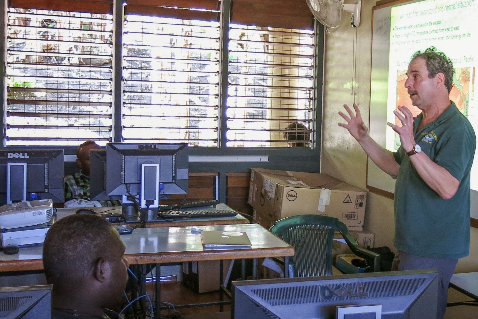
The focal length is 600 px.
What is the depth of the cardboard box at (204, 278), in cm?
459.0
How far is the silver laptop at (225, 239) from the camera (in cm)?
309.8
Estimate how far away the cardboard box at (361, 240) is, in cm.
440.2
